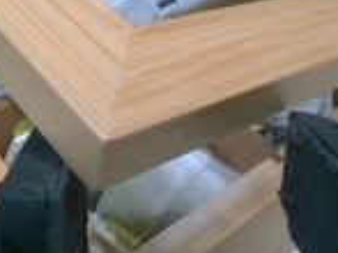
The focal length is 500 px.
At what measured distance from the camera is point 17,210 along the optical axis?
0.07m

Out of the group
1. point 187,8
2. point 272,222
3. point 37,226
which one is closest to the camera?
point 37,226

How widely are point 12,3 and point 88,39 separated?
17 mm

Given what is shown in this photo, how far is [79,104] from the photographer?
2.79 inches

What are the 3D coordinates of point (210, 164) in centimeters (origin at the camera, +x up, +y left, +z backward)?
(-1.3, -1.4, -16.9)

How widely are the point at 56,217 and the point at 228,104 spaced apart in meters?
0.03

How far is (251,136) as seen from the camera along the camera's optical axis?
6.44 inches

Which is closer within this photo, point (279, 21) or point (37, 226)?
point (37, 226)

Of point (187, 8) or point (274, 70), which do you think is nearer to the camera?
point (274, 70)

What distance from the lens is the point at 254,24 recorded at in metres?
0.10

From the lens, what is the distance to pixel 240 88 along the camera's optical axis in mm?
84

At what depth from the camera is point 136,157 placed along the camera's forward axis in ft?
0.25

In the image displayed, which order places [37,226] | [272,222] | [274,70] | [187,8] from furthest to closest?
[187,8], [272,222], [274,70], [37,226]

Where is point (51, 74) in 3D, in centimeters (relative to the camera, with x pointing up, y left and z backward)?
(0.8, 1.8, -7.4)

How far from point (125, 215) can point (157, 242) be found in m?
0.04

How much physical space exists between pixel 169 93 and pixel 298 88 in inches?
1.26

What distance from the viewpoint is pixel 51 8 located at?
8.9 centimetres

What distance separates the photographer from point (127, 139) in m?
0.07

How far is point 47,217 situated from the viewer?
6.6 centimetres

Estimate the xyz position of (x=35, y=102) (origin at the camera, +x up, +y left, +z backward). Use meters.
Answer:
(0.004, 0.021, -0.078)

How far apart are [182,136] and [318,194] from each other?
0.02m

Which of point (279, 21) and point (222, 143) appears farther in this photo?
point (222, 143)
